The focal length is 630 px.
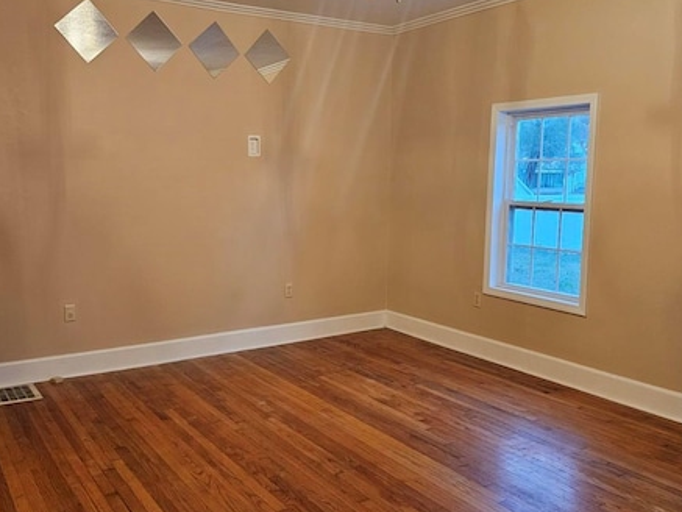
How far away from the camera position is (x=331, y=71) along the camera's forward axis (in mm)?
5148

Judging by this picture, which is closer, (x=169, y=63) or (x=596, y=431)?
(x=596, y=431)

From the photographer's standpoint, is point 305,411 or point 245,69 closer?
point 305,411

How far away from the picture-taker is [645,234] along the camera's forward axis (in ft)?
12.1

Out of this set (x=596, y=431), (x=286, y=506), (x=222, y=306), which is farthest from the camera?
(x=222, y=306)

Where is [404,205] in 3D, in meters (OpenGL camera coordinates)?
(0.55, 0.44, -5.45)

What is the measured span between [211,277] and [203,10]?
6.30 ft

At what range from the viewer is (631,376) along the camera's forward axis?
12.5 ft

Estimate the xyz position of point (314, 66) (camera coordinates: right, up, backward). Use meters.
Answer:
(-0.21, 1.52, -5.05)

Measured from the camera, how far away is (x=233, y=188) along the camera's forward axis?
4.75m

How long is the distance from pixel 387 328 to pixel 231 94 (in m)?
2.42

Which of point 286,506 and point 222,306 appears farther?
point 222,306

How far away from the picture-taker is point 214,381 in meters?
4.13

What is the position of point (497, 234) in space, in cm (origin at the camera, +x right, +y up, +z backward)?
(115, 16, -467)

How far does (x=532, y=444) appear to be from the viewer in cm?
323

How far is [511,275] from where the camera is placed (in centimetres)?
467

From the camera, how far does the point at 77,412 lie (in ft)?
11.6

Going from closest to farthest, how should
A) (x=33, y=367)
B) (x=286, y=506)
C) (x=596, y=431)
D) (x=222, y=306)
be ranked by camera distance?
(x=286, y=506)
(x=596, y=431)
(x=33, y=367)
(x=222, y=306)

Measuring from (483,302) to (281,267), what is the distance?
5.25 feet

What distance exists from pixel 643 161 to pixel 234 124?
9.13 ft

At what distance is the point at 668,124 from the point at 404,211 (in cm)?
232

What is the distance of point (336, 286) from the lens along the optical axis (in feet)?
17.7

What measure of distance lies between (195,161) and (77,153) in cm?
81
